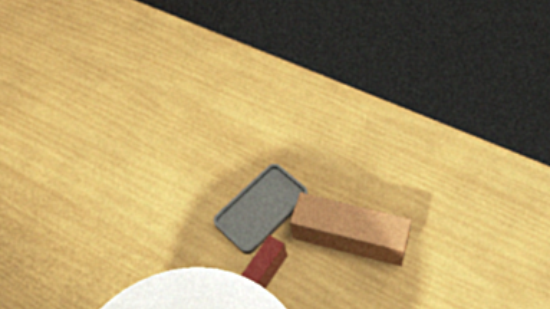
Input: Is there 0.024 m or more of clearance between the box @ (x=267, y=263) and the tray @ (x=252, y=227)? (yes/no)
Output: no
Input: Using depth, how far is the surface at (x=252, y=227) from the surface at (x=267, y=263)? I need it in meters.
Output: 0.074 m
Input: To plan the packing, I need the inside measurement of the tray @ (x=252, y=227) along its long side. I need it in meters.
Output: 0.102 m
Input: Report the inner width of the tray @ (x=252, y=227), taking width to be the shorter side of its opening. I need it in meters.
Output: 0.058 m
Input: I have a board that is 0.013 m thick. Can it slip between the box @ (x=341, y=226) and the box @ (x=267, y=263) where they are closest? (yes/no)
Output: yes
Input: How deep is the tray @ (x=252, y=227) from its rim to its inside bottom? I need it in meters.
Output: 0.008 m
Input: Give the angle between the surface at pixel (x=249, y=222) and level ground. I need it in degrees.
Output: 0°
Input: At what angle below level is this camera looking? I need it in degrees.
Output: 60°
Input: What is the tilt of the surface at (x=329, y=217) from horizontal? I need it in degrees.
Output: 0°
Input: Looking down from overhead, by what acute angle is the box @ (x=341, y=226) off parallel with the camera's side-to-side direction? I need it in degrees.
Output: 18°
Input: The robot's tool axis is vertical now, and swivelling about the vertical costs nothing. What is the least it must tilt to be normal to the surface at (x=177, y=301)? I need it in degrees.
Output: 88°
